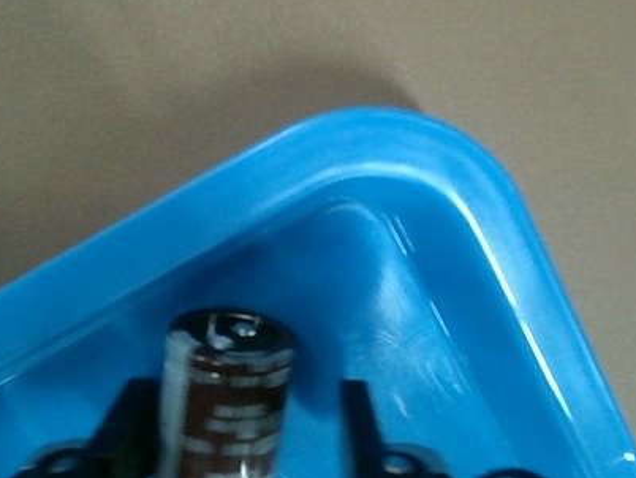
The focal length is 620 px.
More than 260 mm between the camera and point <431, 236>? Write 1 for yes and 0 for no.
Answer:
0
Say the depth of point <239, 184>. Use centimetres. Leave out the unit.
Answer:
11.7
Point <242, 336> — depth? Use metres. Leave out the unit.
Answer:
0.137
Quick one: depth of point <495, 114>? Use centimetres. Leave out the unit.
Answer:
15.3
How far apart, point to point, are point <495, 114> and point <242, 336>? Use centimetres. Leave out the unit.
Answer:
8.2
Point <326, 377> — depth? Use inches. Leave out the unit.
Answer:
6.4
